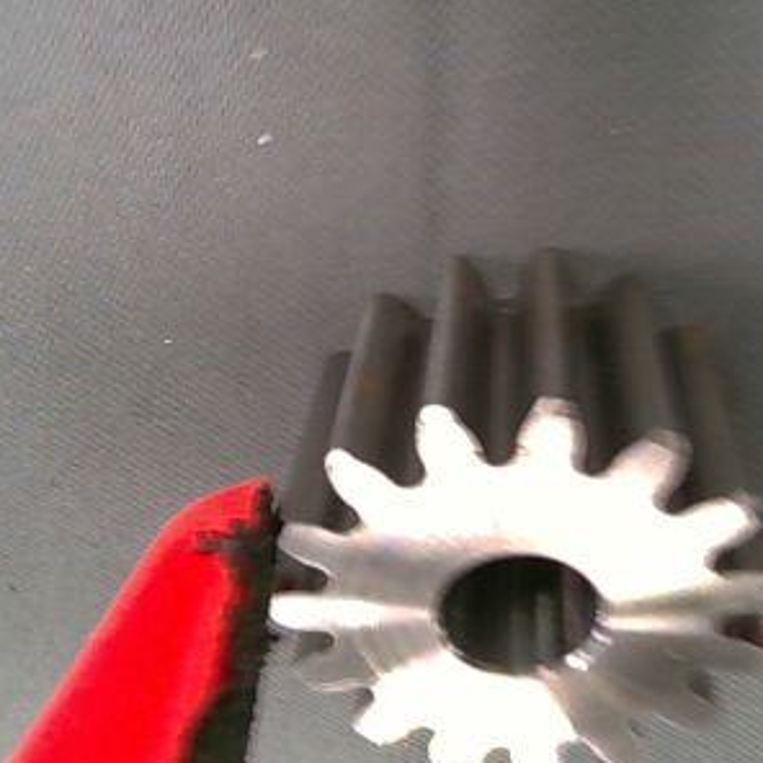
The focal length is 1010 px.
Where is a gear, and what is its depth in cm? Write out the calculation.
Pixel: (473, 514)
Endpoints: (300, 526), (753, 660)
Size in the image = sqrt((753 - 300)^2 + (660 - 526)^2) = 472 px
Physical size: about 4.3 cm
Depth = focal length * physical size / size in the image = 1010 * 4.3 / 472 = 9.2 cm
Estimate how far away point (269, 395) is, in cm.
11.9
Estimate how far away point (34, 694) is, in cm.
15.0
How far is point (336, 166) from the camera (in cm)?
10.4
